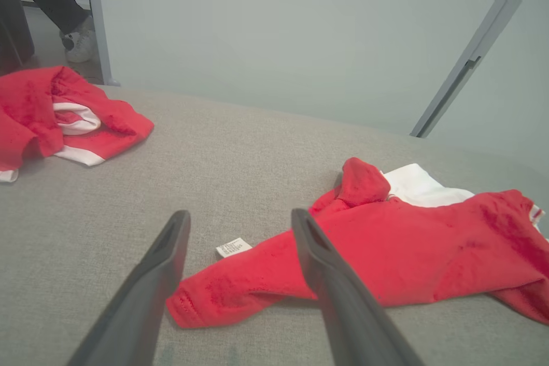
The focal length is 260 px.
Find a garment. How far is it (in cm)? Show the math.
Pixel: (44, 114)
Edges: (44, 68), (61, 157)
Apparent size = √((61 - 44)² + (157 - 68)²) = 91 px
True size ≈ 10.2 cm
Distance = focal length × true size / apparent size = 260 × 10.2 / 91 = 29.1 cm
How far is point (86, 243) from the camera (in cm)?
22.1
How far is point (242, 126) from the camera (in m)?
0.402
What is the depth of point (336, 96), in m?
0.765
